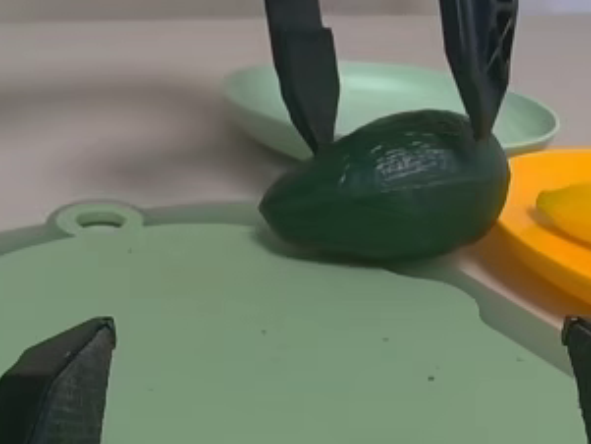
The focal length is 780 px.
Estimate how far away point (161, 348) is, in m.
0.224
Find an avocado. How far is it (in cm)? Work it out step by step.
Pixel: (407, 189)
Edge pixels: (263, 215), (507, 166)
Span in the image = sqrt((507 - 263)^2 + (215 - 166)^2) = 249 px
Actual span: about 9.2 cm
Depth = focal length * actual span / span in the image = 780 * 9.2 / 249 = 28.8 cm
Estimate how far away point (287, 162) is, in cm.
38.2
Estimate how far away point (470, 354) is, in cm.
23.4
